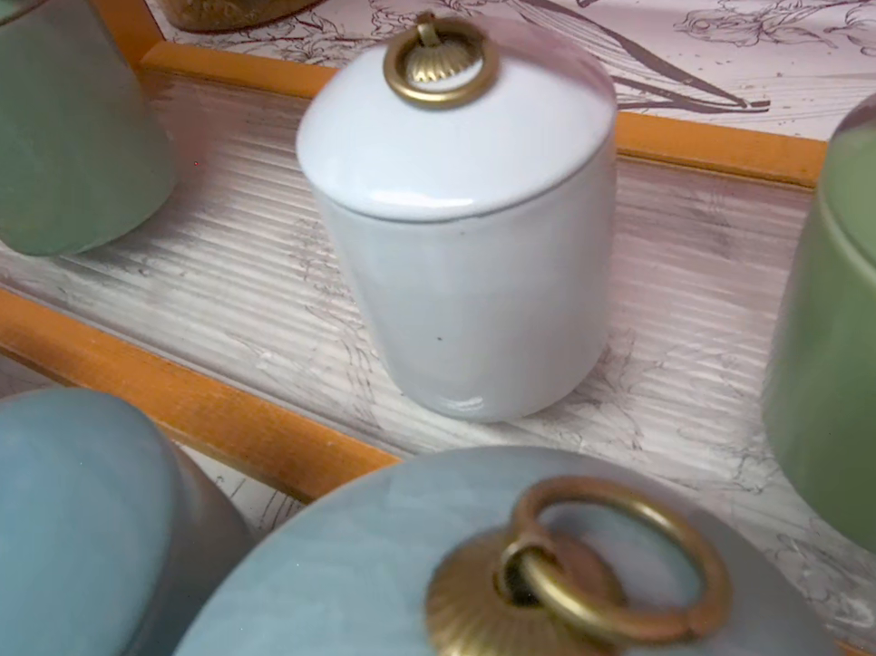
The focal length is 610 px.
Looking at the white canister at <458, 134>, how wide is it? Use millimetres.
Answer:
The white canister at <458, 134> has a width of 68 mm.
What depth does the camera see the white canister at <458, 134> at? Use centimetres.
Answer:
The depth of the white canister at <458, 134> is 12.4 cm.
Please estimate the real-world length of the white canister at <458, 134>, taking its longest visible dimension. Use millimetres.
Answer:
At its longest, the white canister at <458, 134> measures roughly 96 mm.
